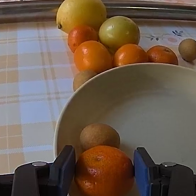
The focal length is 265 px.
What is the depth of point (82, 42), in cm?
27.8
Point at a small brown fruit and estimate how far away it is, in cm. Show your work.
Pixel: (189, 50)
Edges: (183, 39), (195, 59)
Size in the image = sqrt((195 - 183)^2 + (59 - 39)^2) = 23 px
Real size: about 2.8 cm
Distance = focal length * real size / size in the image = 265 * 2.8 / 23 = 32.3 cm
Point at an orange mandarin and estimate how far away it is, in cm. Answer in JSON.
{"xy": [104, 177], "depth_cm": 13.3}
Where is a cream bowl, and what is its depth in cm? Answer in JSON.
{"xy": [164, 98], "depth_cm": 25.0}
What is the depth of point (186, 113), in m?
0.239
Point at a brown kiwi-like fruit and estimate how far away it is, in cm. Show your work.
Pixel: (100, 136)
Edges: (79, 138), (118, 134)
Size in the image = sqrt((118 - 79)^2 + (138 - 134)^2) = 39 px
Real size: about 2.8 cm
Distance = focal length * real size / size in the image = 265 * 2.8 / 39 = 19.0 cm
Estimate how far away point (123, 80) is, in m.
0.241
